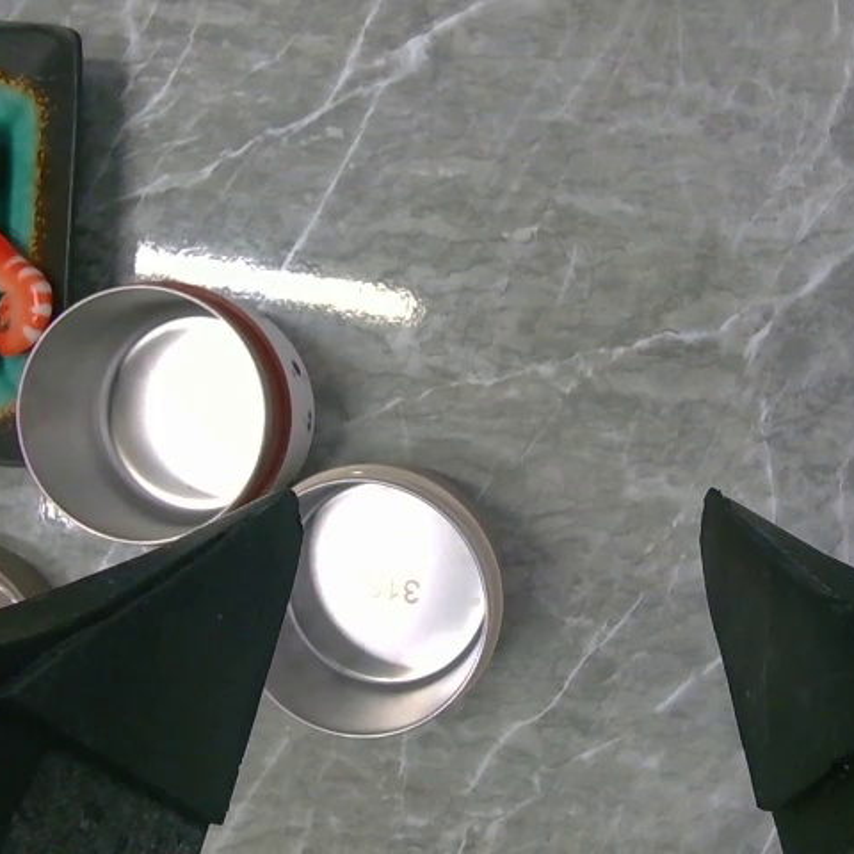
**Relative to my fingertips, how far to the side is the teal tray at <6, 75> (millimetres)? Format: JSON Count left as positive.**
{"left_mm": 240}

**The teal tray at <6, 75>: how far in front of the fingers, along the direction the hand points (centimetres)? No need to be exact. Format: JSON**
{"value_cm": 25}

